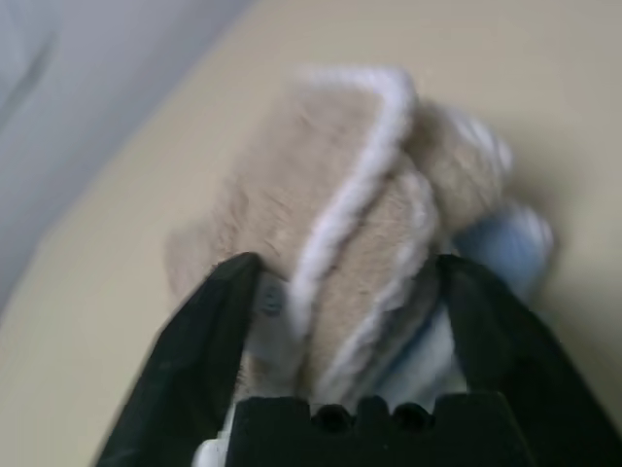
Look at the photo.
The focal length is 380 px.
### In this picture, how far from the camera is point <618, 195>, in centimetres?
Approximately 15.0 cm.

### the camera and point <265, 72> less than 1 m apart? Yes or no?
Yes

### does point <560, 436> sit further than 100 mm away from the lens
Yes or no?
No

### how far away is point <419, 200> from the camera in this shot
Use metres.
It's 0.107 m away.

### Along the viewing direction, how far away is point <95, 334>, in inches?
I'd estimate 17.6 in.

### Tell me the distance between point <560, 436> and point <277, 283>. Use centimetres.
Around 7.7 cm, point to point.

